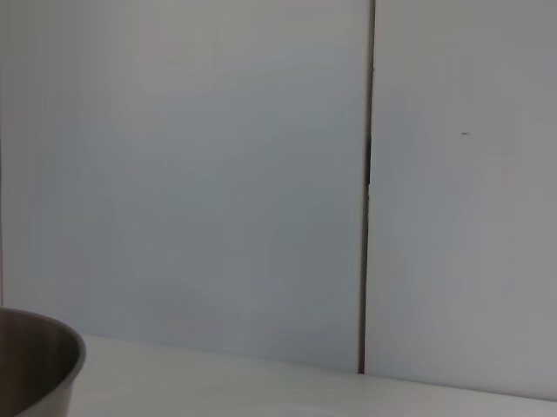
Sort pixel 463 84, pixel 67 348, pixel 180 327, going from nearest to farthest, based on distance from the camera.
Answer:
pixel 67 348
pixel 463 84
pixel 180 327

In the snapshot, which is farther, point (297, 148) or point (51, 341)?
point (297, 148)

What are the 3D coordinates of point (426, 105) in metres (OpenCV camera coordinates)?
(0.113, -0.083, 0.420)

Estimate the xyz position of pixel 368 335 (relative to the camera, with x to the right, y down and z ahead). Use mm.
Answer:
(73, 110, 459)

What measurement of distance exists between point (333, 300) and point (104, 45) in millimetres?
328

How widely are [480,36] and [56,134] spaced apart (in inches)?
16.28

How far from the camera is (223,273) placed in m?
0.499

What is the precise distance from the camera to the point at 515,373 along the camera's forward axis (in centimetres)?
42.5

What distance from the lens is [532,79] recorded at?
0.394 metres

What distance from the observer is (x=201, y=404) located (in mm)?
407

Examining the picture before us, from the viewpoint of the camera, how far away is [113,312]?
547mm

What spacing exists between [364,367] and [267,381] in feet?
0.282

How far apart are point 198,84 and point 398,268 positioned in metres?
0.243

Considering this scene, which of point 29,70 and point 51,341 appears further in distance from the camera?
point 29,70

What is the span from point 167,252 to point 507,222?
308 mm

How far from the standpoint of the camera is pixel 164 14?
1.609ft

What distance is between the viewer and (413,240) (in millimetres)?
436

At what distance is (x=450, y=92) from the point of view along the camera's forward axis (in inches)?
16.27

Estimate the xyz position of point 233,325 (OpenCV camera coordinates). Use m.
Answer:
(-0.048, 0.110, 0.502)

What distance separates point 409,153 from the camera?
0.428 m

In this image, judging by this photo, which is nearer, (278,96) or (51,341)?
(51,341)

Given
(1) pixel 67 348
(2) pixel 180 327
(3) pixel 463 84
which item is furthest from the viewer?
(2) pixel 180 327

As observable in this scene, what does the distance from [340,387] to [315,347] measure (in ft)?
0.157
